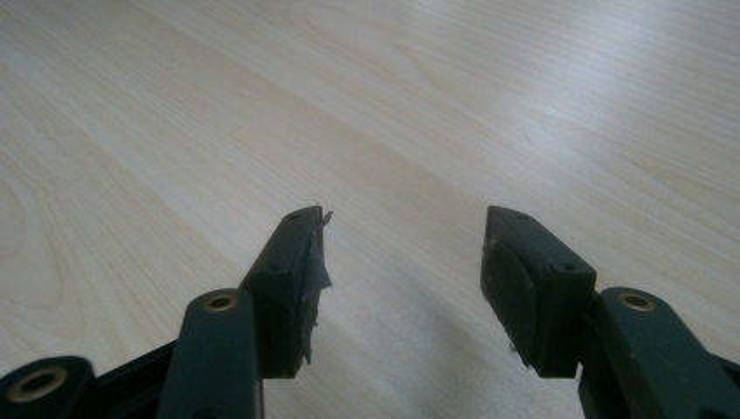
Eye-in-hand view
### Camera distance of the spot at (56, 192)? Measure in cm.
15.2cm.

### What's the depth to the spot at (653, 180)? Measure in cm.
15.5cm.

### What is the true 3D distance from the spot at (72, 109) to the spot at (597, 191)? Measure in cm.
24.1cm.

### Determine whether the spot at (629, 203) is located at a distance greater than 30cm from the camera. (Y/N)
N.

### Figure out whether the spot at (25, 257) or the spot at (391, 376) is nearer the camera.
The spot at (391, 376).

